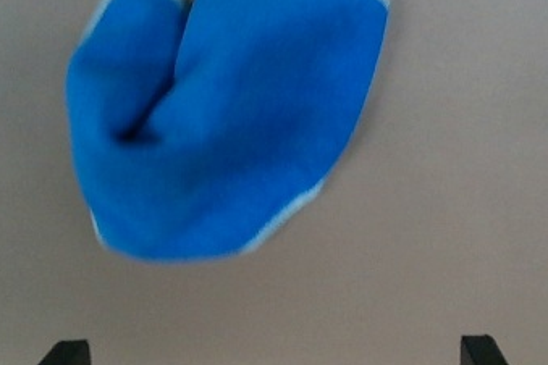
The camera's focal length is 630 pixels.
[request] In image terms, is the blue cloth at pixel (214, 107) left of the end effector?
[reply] yes
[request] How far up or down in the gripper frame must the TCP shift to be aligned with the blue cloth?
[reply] You need 2.0 inches up.
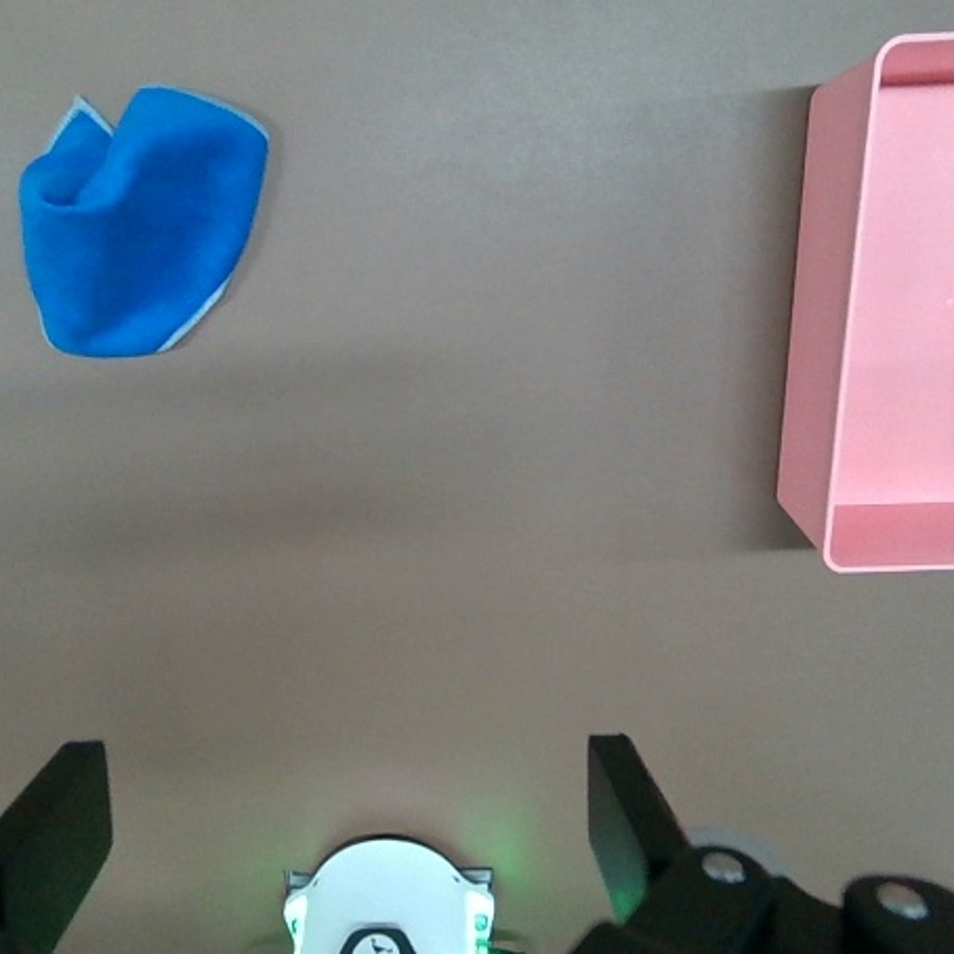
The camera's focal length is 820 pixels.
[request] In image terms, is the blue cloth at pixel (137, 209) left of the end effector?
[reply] yes
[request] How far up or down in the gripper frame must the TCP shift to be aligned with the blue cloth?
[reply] You need 6.8 inches up.
